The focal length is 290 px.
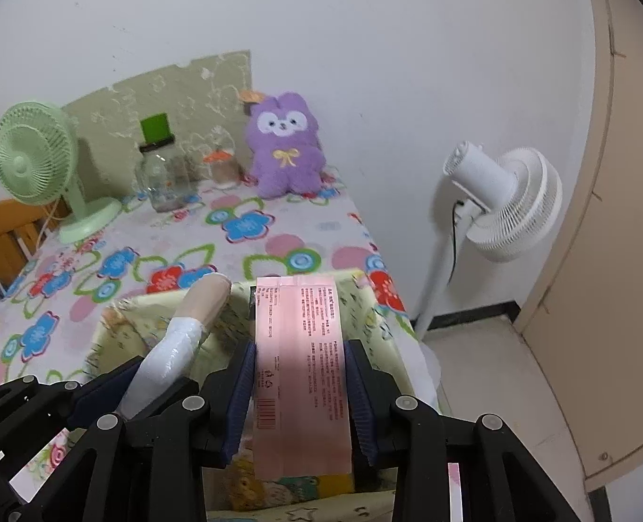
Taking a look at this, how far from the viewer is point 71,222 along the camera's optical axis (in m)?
0.46

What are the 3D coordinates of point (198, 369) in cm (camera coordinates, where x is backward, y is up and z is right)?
(-21.2, -8.9, -10.0)

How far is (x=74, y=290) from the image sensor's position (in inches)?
12.86

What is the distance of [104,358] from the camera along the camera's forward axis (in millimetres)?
147

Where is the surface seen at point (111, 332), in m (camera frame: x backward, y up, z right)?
(-0.163, -0.050, -0.148)

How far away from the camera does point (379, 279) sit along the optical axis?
338mm

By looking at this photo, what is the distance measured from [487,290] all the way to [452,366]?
0.34 metres

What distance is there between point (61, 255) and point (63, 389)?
0.51 m

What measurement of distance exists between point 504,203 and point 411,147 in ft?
0.84

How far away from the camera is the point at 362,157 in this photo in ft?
2.11

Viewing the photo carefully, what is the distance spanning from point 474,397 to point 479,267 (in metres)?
0.49

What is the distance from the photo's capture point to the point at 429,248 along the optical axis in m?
0.84

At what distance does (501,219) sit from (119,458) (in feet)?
2.17

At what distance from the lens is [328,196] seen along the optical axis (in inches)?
20.24

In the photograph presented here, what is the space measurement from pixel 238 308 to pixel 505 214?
56.9cm

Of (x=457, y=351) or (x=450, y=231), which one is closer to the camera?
(x=450, y=231)

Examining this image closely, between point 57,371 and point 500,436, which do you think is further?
point 57,371

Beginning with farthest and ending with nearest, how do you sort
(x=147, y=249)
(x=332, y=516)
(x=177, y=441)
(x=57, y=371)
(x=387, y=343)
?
(x=147, y=249) > (x=57, y=371) > (x=387, y=343) > (x=332, y=516) > (x=177, y=441)

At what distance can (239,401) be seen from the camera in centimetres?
8.1

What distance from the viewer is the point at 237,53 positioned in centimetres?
45.8

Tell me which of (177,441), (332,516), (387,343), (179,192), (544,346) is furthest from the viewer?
(544,346)

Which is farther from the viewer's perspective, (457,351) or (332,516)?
(457,351)

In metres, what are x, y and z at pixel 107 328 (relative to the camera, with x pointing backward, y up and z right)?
(-0.159, -0.046, -0.149)
